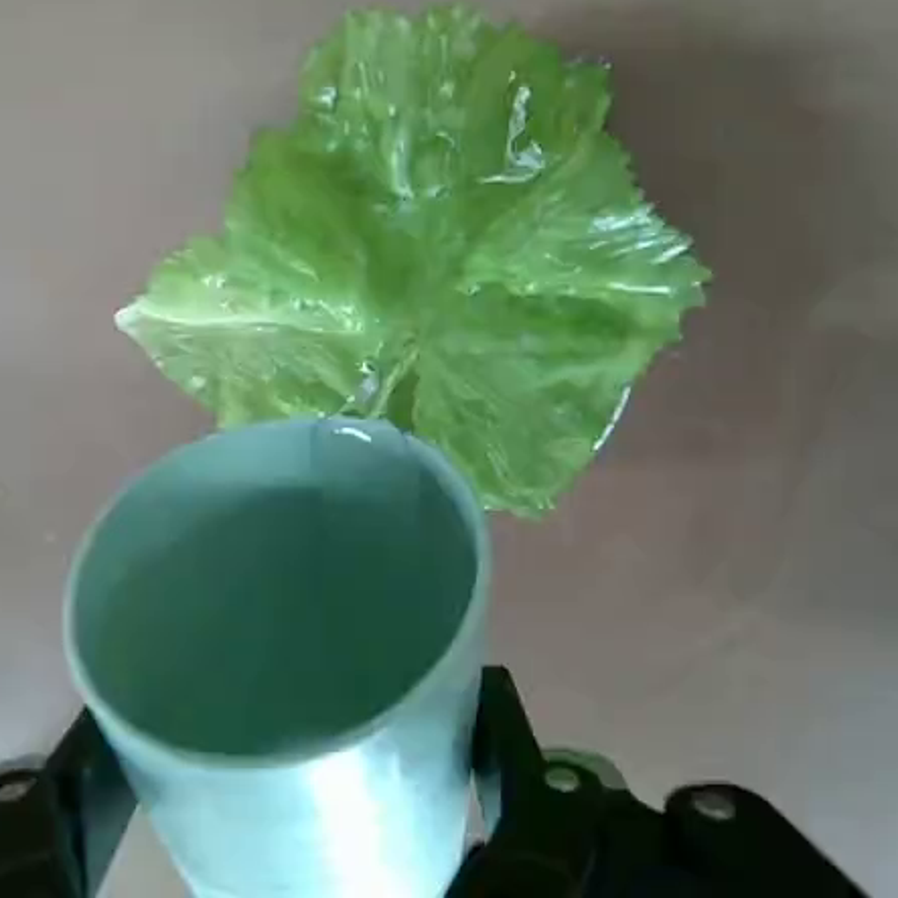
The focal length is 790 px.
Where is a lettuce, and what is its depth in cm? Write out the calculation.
Pixel: (442, 258)
Opposite edges: (259, 132), (623, 400)
Size in the image = sqrt((623 - 259)^2 + (400 - 132)^2) = 452 px
True size ≈ 11.2 cm
Depth = focal length * true size / size in the image = 790 * 11.2 / 452 = 19.6 cm
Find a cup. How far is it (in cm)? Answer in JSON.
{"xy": [280, 592], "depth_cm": 16.5}
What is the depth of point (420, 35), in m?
0.17
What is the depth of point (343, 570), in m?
0.16
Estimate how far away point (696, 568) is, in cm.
25.2
